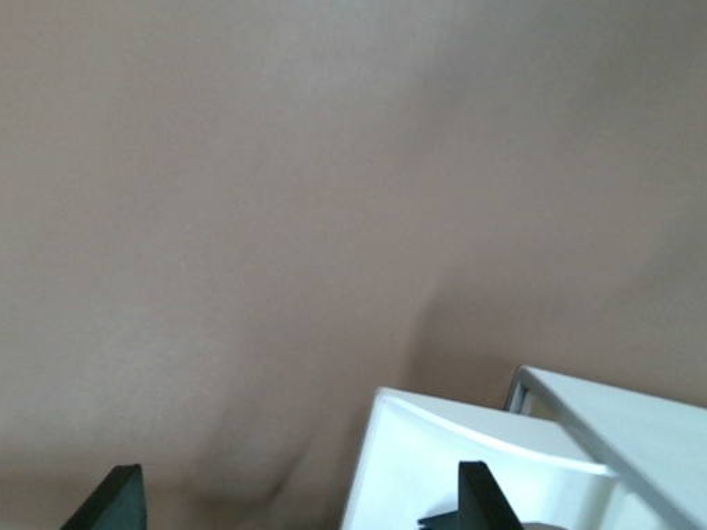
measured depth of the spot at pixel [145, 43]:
36.9 centimeters
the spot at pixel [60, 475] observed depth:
41.5 centimeters
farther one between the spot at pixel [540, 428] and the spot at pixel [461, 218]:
The spot at pixel [461, 218]
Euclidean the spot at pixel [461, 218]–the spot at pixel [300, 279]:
12.8 centimeters
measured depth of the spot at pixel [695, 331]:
42.1 centimeters
